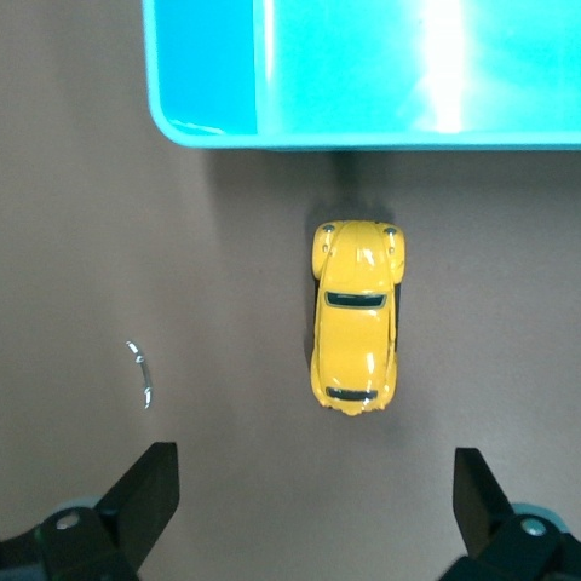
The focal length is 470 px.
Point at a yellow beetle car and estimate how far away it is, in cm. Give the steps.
Pixel: (357, 253)
Edge pixels: (355, 414), (359, 221)
Span in the image = sqrt((359 - 355)**2 + (414 - 221)**2) = 193 px
Physical span ~ 10.0 cm
Distance from the camera = focal length * physical span / span in the image = 470 * 10.0 / 193 = 24.4 cm
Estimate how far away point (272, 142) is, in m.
0.158
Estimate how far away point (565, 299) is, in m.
0.257
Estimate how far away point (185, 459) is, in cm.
28.9
